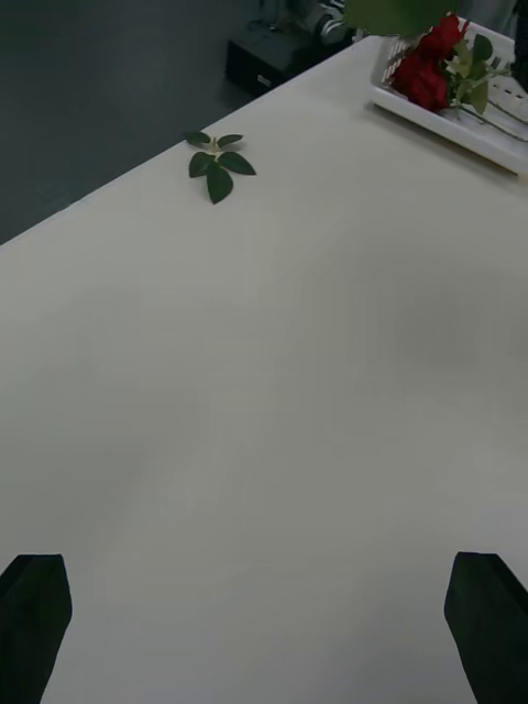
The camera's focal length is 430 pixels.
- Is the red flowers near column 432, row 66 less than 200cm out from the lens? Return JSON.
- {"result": true}
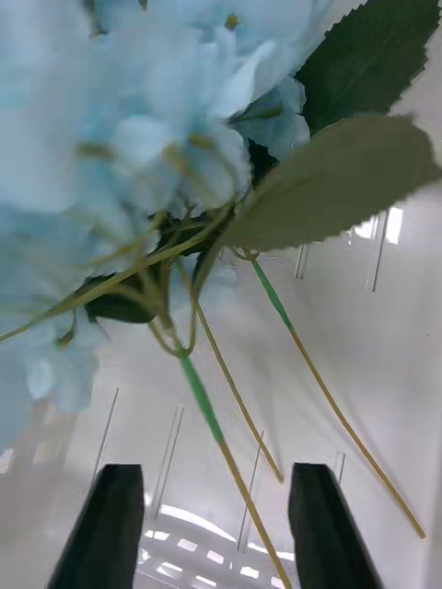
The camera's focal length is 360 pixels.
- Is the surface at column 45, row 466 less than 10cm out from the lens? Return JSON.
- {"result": false}
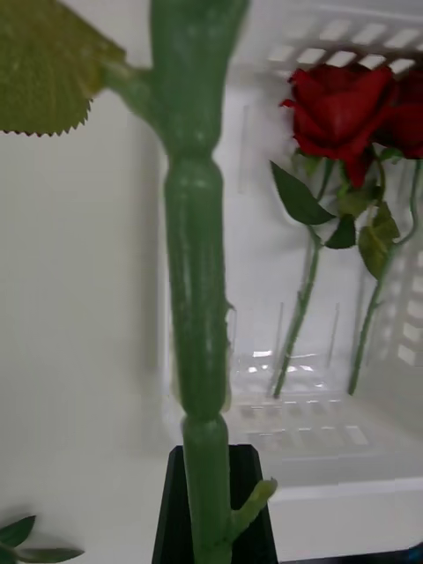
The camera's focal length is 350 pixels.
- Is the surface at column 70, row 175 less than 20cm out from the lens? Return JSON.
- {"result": false}
